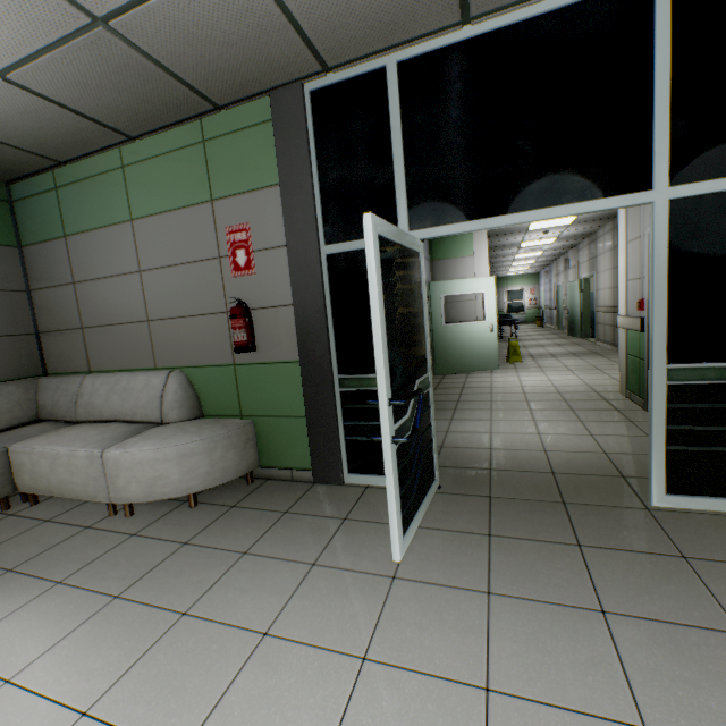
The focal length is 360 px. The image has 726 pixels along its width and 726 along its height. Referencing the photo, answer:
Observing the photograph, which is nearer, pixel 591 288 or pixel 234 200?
pixel 234 200

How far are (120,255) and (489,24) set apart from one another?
12.3 feet

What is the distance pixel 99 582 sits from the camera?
221 centimetres

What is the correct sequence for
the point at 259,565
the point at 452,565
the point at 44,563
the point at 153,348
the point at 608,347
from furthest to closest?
the point at 608,347, the point at 153,348, the point at 44,563, the point at 259,565, the point at 452,565

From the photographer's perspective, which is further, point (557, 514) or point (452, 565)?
point (557, 514)

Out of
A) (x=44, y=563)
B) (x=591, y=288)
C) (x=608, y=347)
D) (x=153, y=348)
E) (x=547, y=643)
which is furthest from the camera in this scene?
(x=591, y=288)

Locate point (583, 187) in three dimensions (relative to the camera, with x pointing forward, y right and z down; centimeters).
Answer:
(236, 143, -114)

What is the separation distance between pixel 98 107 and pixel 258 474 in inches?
133

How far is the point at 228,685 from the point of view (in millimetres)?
1494

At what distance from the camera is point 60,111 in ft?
9.52

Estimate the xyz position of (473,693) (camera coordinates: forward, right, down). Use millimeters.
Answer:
(1377, 420, 1254)

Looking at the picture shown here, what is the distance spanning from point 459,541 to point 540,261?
17.8m

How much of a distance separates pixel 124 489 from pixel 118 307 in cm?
198

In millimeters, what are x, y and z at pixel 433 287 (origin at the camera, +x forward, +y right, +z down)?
(7750, 1514, -1611)

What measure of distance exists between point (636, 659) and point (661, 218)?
7.65 ft

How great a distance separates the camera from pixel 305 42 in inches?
95.9

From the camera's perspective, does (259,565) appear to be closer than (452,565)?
No

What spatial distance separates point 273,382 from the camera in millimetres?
3336

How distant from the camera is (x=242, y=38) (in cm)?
233

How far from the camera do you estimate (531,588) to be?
6.10 feet

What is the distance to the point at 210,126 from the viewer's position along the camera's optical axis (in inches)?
124

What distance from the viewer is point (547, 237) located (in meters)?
10.8

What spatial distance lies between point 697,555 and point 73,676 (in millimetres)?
3140
